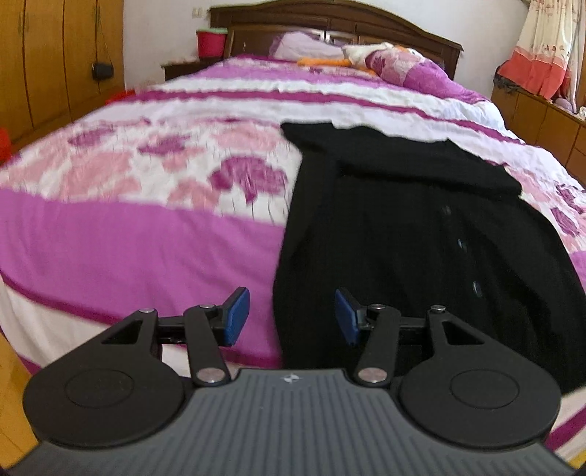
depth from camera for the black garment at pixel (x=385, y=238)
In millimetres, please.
That's 247 millimetres.
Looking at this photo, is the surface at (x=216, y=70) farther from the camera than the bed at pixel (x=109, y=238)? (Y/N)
Y
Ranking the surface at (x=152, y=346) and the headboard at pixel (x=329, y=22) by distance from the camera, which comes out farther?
The headboard at pixel (x=329, y=22) is further.
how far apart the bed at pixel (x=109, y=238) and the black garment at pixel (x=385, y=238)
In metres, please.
The distance is about 0.264 metres.
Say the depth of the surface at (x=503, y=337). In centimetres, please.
Maybe 18.3 centimetres.
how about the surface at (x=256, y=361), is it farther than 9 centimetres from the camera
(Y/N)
Y
